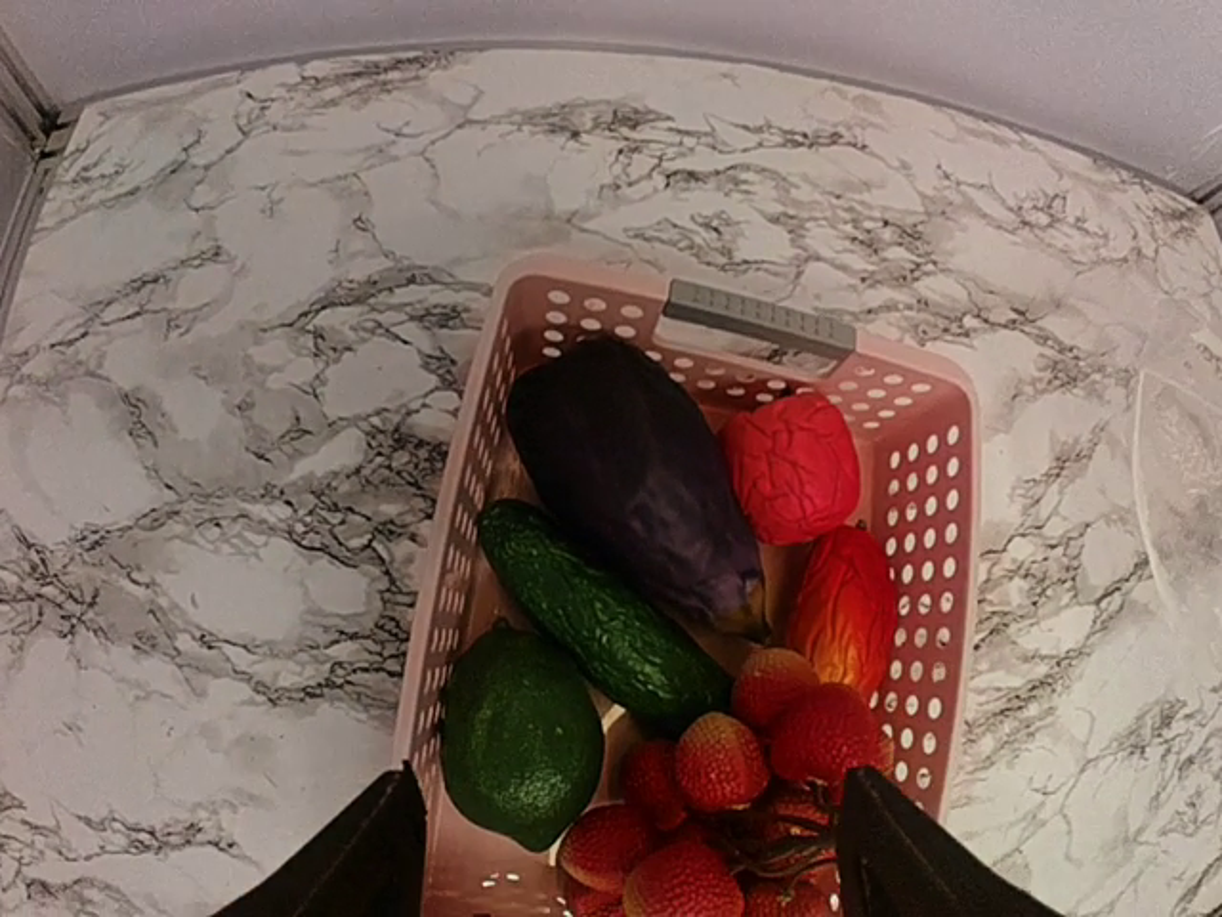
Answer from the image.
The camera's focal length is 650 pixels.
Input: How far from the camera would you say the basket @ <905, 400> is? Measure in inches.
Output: roughly 10.9 inches
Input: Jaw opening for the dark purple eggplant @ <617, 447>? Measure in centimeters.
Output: roughly 6.6 centimeters
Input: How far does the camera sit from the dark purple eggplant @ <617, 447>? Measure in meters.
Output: roughly 0.242 meters
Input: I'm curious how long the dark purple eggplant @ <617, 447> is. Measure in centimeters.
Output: roughly 12.7 centimeters
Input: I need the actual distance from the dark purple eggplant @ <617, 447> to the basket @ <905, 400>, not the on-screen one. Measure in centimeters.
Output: roughly 14.0 centimeters
